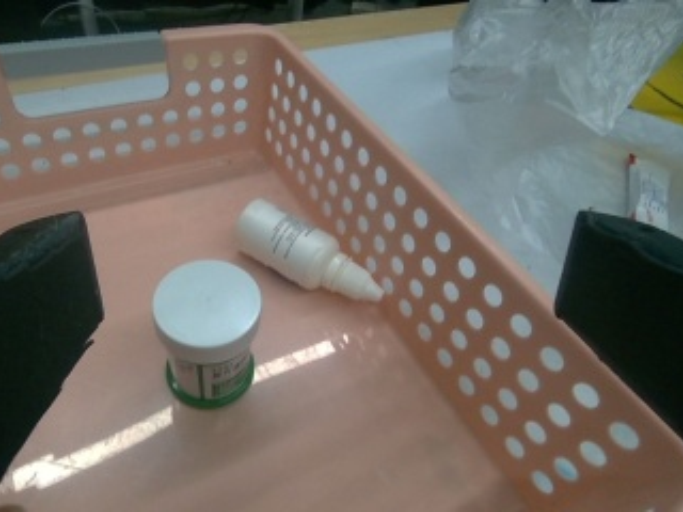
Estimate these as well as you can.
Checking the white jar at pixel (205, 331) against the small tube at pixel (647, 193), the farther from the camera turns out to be the small tube.
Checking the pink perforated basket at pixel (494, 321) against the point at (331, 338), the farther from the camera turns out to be the point at (331, 338).
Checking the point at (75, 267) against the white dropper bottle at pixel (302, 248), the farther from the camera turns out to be the white dropper bottle at pixel (302, 248).
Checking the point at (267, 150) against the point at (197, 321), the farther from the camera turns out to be the point at (267, 150).
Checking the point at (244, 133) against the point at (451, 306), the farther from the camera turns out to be the point at (244, 133).
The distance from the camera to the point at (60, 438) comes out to eighteen centimetres.
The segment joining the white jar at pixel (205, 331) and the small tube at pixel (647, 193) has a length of thirty-three centimetres.
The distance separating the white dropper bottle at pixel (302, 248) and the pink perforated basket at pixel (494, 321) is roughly ten centimetres.
